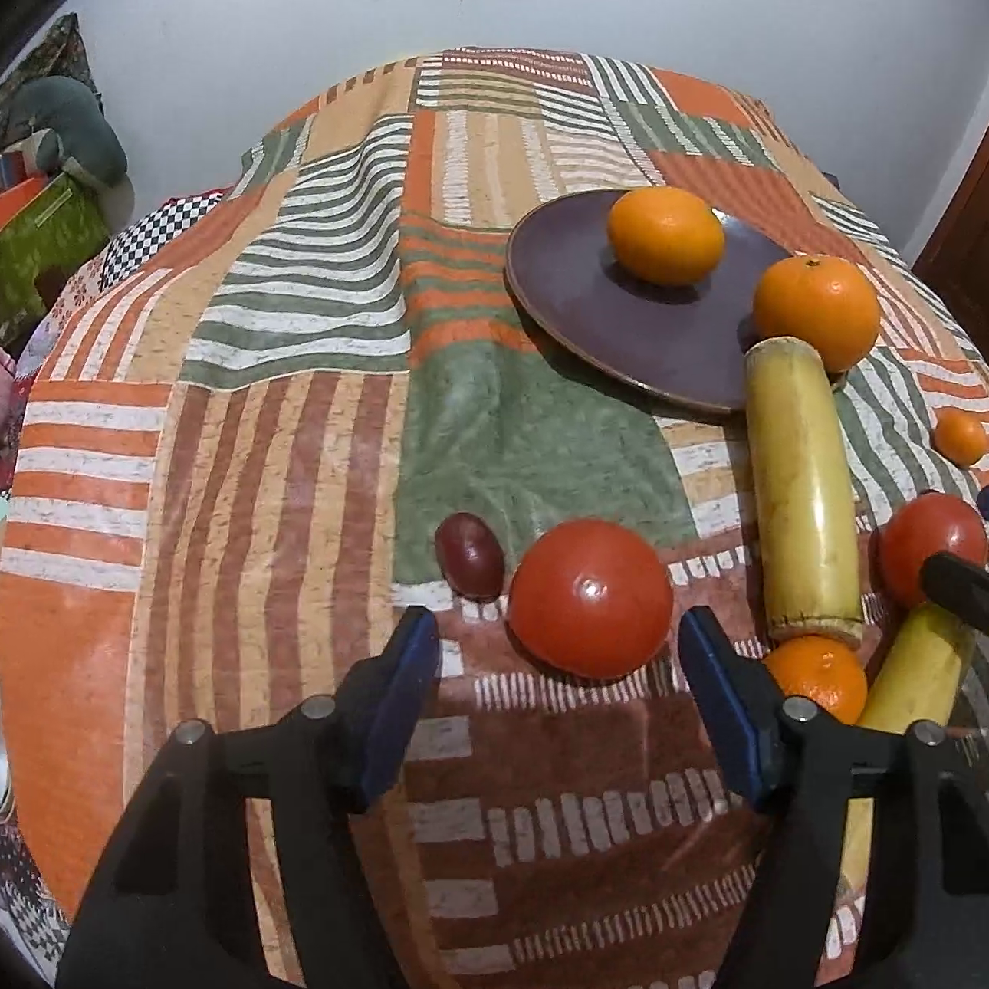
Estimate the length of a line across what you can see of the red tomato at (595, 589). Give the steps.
Actual size: about 4.2 cm
Edge pixels: (568, 671), (617, 525)
Size in the image = sqrt((617 - 568)^2 + (671 - 525)^2) = 154 px
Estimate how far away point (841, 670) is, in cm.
11.1
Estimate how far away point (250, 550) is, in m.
0.137
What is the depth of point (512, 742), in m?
0.116
